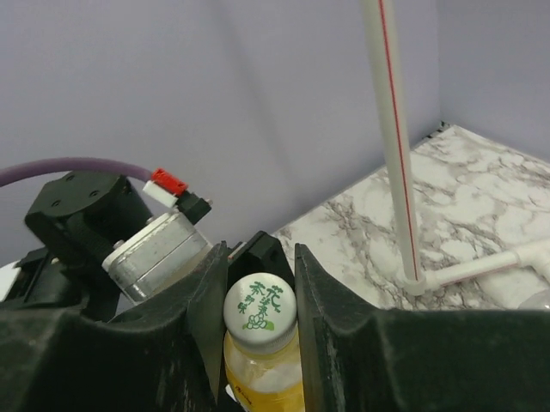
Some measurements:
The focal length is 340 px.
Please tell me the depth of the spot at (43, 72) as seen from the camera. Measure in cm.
Around 45.2 cm.
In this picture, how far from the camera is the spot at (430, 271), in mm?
About 530 mm from the camera.
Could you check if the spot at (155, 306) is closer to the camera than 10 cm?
yes
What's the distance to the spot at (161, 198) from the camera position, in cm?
About 18.1 cm from the camera.
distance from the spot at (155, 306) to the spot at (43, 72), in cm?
I get 51.4 cm.
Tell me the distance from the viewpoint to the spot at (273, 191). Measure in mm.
Estimated at 730 mm.
